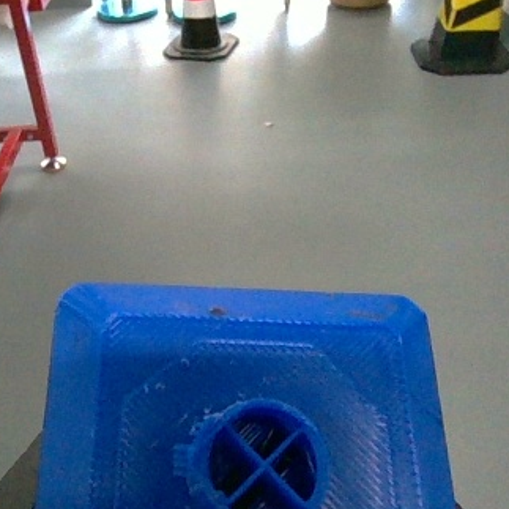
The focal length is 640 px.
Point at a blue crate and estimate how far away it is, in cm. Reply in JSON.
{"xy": [245, 495], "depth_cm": 6.4}
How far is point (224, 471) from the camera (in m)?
0.06
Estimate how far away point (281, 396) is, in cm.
6.6
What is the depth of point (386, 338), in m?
0.07
